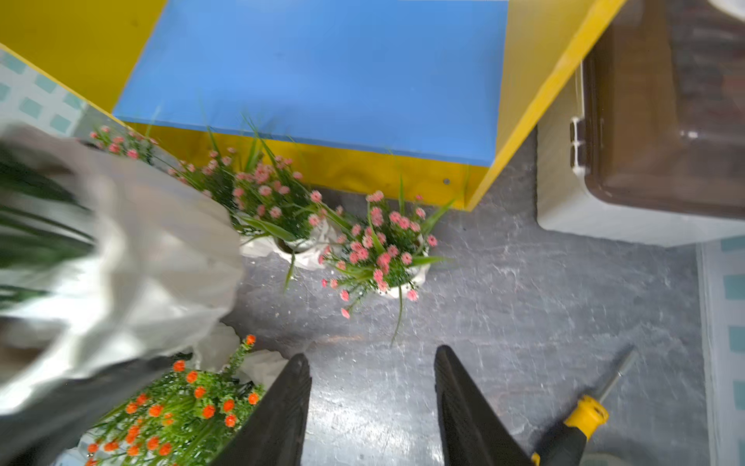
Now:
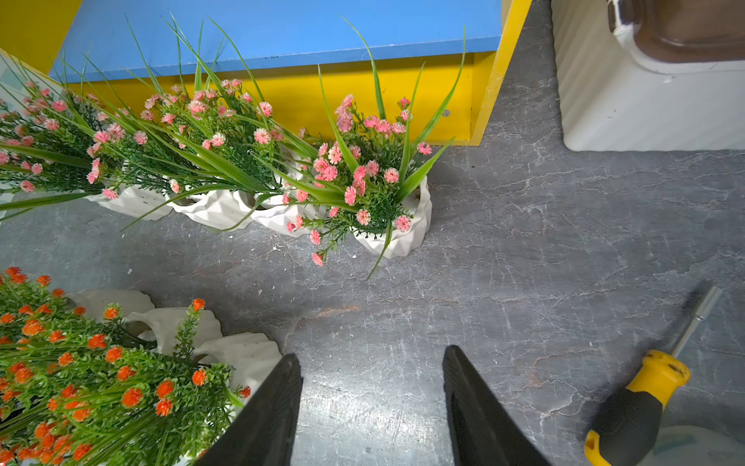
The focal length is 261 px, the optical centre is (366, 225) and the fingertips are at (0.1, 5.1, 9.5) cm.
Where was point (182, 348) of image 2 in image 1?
[231, 369]
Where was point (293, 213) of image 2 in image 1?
[316, 256]
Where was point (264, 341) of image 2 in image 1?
[281, 360]
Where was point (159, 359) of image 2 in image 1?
[216, 378]
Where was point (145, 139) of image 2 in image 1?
[210, 197]
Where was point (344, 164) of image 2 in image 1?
[373, 248]
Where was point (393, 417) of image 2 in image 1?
[384, 431]
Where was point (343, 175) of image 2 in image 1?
[370, 252]
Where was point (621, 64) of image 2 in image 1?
[576, 189]
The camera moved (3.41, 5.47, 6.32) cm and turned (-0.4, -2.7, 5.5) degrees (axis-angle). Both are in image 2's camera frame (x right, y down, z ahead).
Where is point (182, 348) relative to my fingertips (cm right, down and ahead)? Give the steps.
In image 1: (231, 369)
Lens distortion: small
With the camera's turn undone = (231, 369) rotated by (0.4, 2.7, -5.5) degrees = (261, 375)
Disparity in x = 261 − 182 = 79 px
Pixels from centre = 261 − 366 = -105 px
Depth = (focal length × move right − pixels from centre × move ahead) ÷ disparity = (261 × 3.41 − (-105) × 6.32) ÷ 79 = (890.01 − (-663.6)) ÷ 79 = 1553.61 ÷ 79 = 19.7 cm
Right of the camera ≈ -13.9 cm
Down from the camera ≈ 8.6 cm
From the fingertips = (right, down, depth) − fingertips = (-13.9, 8.6, 19.7) − (0.1, 5.1, 9.5) = (-14.0, 3.5, 10.2) cm
Between the fingers? no
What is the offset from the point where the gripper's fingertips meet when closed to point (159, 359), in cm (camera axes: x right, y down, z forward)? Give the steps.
In image 1: (216, 378)
Lens distortion: small
With the camera's turn undone = (216, 378) rotated by (0.4, 2.7, -5.5) degrees = (247, 385)
Disparity in x = 247 − 159 = 88 px
Pixels from centre = 247 − 366 = -119 px
Depth = (focal length × move right − pixels from centre × move ahead) ÷ disparity = (261 × 3.41 − (-119) × 6.32) ÷ 88 = (890.01 − (-752.08)) ÷ 88 = 1642.09 ÷ 88 = 18.7 cm
Right of the camera ≈ -14.9 cm
Down from the camera ≈ 8.9 cm
From the fingertips = (right, down, depth) − fingertips = (-14.9, 8.9, 18.7) − (0.1, 5.1, 9.5) = (-15.0, 3.8, 9.2) cm
Between the fingers? no
